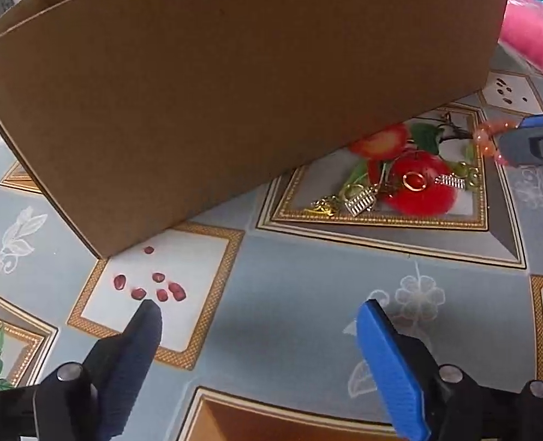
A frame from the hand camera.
Point to the box. Answer "can't see it" if you can't see it.
(228, 75)
